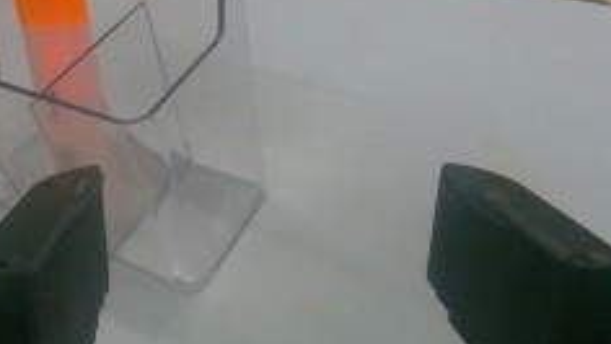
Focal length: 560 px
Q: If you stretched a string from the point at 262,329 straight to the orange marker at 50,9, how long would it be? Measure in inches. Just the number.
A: 5
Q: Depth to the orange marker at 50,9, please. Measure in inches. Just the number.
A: 7
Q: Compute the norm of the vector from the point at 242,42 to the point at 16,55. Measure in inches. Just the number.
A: 4
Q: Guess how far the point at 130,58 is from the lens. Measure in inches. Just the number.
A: 8
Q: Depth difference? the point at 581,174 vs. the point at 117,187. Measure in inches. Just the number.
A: 3
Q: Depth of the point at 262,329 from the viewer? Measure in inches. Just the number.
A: 8
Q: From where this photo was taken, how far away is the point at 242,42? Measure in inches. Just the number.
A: 7
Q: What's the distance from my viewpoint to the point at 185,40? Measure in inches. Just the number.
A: 8
